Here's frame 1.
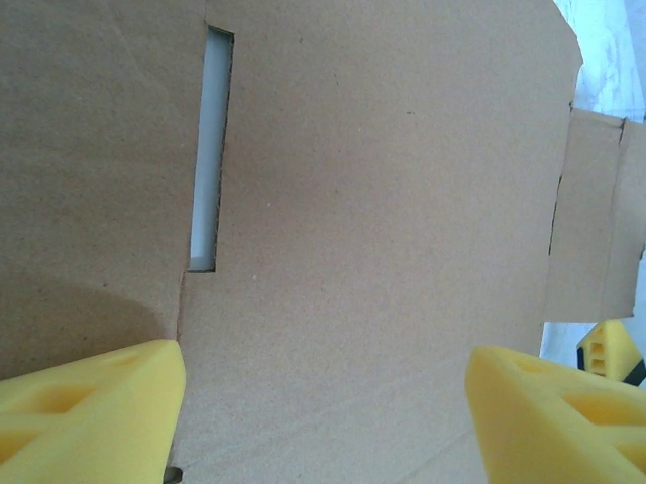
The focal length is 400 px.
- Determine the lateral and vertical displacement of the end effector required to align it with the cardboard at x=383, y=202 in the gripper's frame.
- The offset is 2.1 centimeters to the right and 1.1 centimeters up.
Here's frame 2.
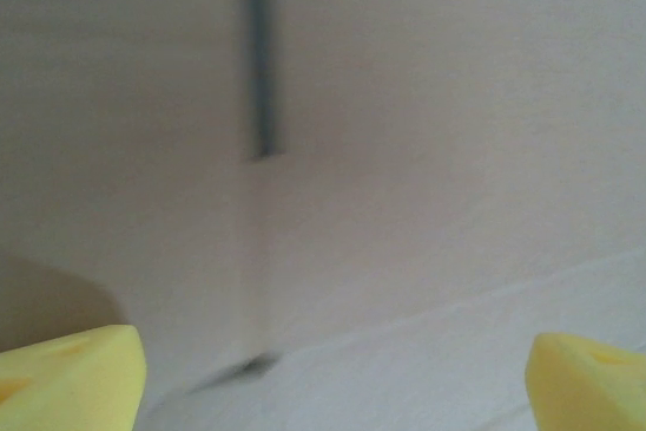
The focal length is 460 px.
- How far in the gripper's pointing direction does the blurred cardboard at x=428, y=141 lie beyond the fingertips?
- Approx. 10.1 centimeters.
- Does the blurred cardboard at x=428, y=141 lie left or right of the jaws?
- I'd say right.
